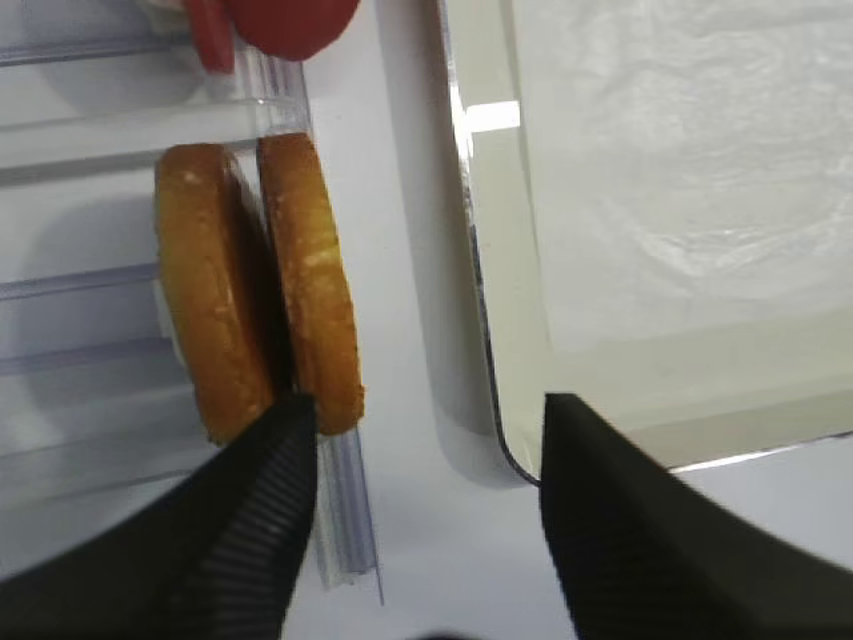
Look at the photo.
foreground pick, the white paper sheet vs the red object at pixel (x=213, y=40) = red object
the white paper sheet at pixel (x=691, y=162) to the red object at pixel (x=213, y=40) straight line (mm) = 198
